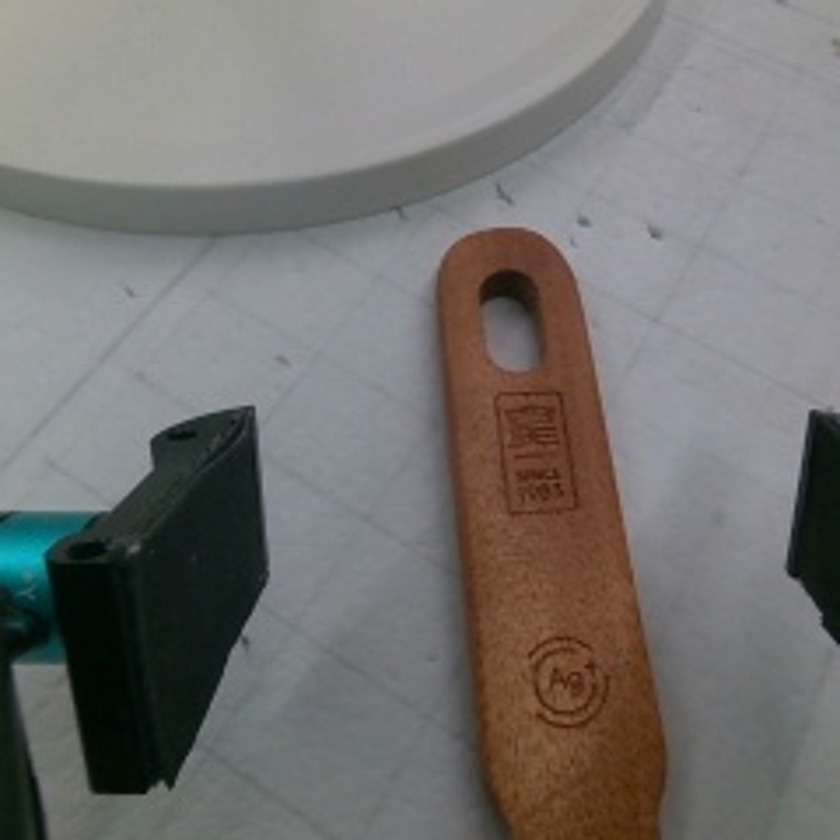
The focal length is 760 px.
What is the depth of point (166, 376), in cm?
12.9
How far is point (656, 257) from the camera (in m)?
0.145
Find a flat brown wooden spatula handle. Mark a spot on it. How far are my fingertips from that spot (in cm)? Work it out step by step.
Where the fingertips would meet: pixel (520, 470), depth: about 11.4 cm
Flat brown wooden spatula handle: pixel (547, 579), depth: about 11.0 cm
Forward = object depth - fingertip depth = 11.0 - 11.4 = -0.4 cm
Right of the fingertips: about 0.4 cm
Down from the fingertips: about 1.6 cm
Total distance = sqrt(forward^2 + right^2 + down^2) = sqrt((-0.4)^2 + 0.4^2 + 1.6^2) = 1.7 cm
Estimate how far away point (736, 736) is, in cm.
10.8
